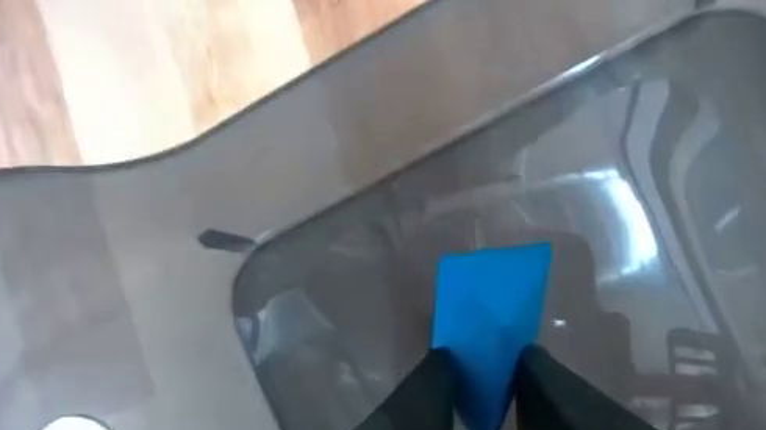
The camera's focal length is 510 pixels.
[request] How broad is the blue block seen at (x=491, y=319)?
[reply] approximately 1.9 cm
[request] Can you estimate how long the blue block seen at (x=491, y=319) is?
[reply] approximately 3.7 cm
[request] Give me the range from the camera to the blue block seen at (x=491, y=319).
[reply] approximately 10.0 cm
